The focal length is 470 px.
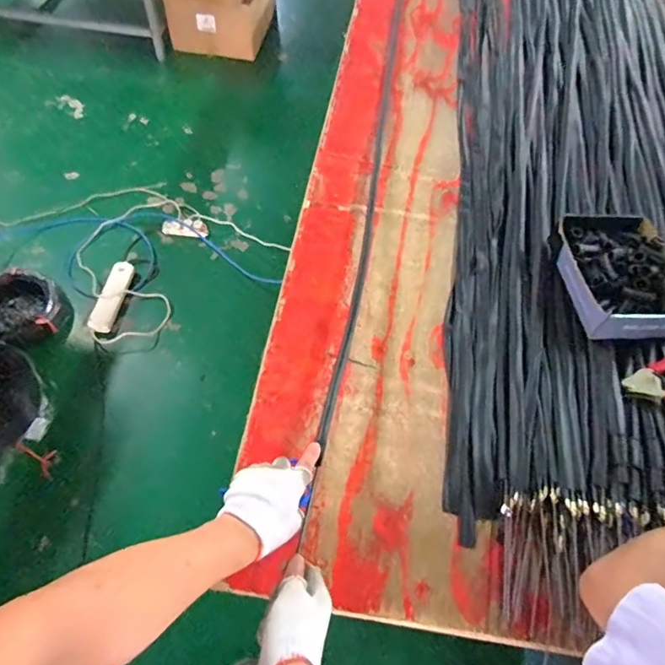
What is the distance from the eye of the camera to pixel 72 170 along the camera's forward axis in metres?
2.05

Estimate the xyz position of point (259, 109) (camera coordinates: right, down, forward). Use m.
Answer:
(-0.375, -1.148, 2.399)

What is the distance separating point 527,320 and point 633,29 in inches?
48.52

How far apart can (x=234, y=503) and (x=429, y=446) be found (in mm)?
328

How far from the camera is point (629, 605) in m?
0.53

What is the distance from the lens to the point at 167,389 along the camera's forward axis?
60.20 inches

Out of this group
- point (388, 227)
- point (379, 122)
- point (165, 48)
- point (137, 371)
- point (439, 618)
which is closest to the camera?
point (439, 618)

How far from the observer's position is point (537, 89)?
130.5 cm

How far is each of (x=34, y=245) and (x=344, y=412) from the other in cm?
167.9

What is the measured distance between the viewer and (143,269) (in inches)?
70.70

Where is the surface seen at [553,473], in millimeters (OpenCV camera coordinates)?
(337, 214, 719)

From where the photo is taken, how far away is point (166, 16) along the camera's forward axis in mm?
2328

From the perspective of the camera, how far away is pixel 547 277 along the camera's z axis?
0.95 metres

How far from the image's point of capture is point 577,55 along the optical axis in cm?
138.3

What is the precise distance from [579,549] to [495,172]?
0.82 m

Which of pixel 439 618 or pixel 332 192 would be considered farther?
pixel 332 192

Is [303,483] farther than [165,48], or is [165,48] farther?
[165,48]

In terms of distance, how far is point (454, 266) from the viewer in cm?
96.4

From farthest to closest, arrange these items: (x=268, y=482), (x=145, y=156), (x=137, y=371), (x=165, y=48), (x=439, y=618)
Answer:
(x=165, y=48) > (x=145, y=156) > (x=137, y=371) > (x=439, y=618) > (x=268, y=482)

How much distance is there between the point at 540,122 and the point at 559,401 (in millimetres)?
809

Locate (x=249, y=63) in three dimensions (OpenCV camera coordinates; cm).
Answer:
(-45.0, -145.7, 252.7)

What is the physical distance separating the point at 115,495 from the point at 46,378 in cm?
46.7

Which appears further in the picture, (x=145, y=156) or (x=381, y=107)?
(x=145, y=156)
